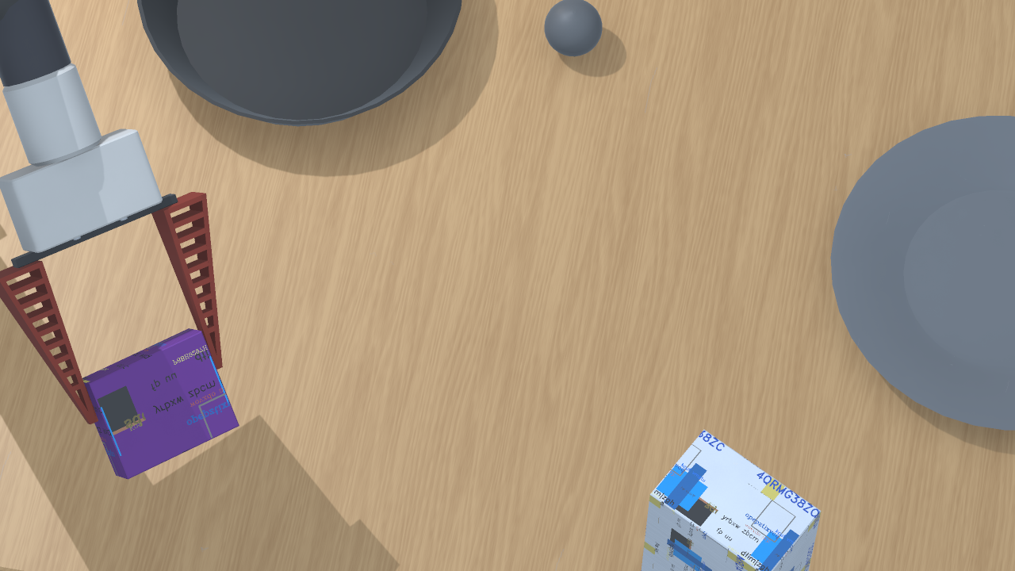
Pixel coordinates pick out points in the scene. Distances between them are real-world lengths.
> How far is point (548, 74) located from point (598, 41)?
Approx. 0.04 m
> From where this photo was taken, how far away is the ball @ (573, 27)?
Approx. 2.82 m
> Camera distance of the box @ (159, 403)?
Approx. 2.52 m
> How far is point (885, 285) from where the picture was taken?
Approx. 2.77 m
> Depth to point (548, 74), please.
Approx. 2.85 m
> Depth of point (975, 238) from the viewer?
Approx. 2.79 m
